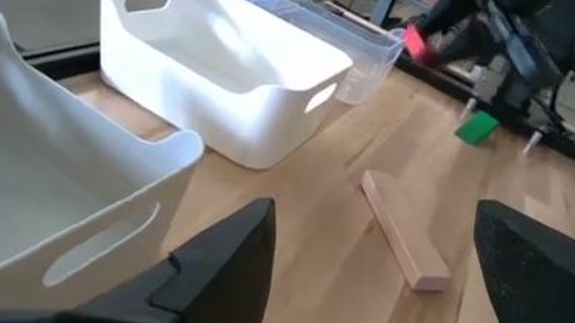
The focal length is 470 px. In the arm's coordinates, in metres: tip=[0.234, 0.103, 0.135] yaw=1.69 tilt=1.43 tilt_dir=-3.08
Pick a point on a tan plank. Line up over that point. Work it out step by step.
Tan plank: at (403, 231)
Where the gripper would land: below the picture
Gap right in the picture ≈ 0.092 m
Gap up in the picture ≈ 0.194 m
Picture right, in the arm's axes = (cos(yaw), sin(yaw)) = (cos(1.69), sin(1.69)) = (-0.119, 0.993)
Picture up, in the arm's axes = (-sin(yaw), cos(yaw)) = (-0.993, -0.119)
Move = gap right * picture right + gap up * picture up = 0.092 * (-0.119, 0.993) + 0.194 * (-0.993, -0.119) = (-0.204, 0.068) m
Target = tip + move = (0.234, 0.103) + (-0.204, 0.068) = (0.030, 0.171) m
Distance to move = sqrt((-0.204)^2 + 0.068^2) = 0.215 m
Lined up before the move (within 0.02 m)? 0.215 >= 0.02, so no
